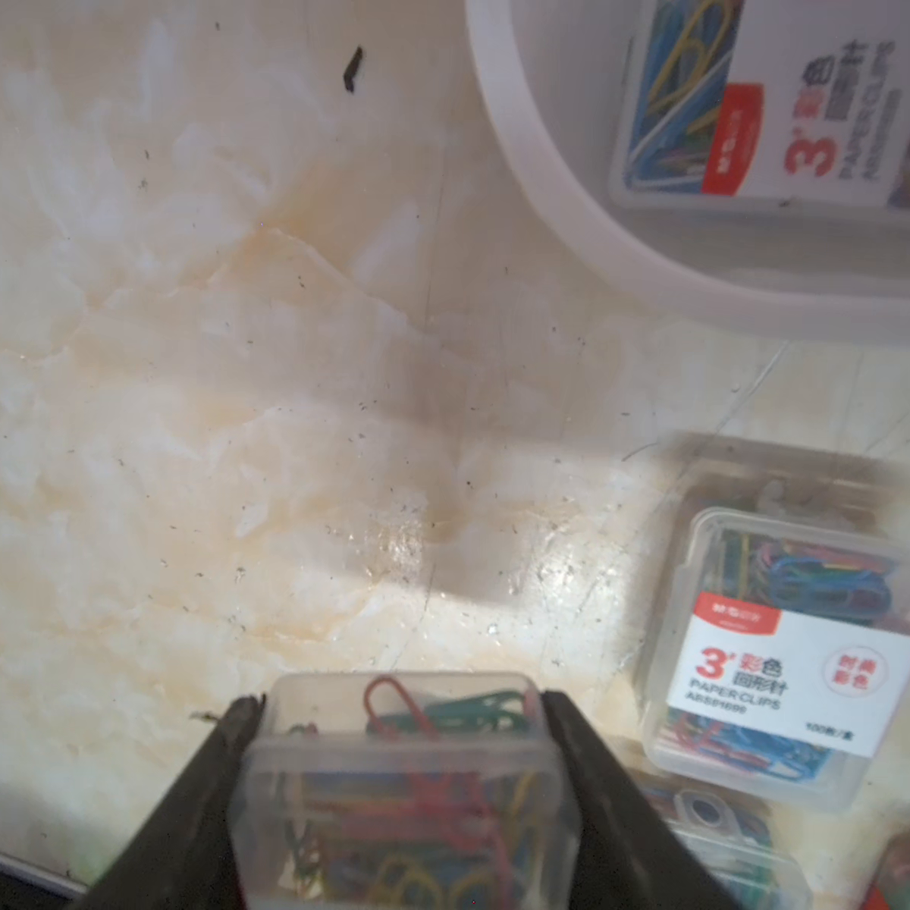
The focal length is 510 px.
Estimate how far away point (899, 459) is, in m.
0.13
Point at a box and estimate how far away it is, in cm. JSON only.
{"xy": [802, 608], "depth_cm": 12.0}
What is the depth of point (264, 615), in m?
0.19
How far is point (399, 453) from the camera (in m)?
0.16
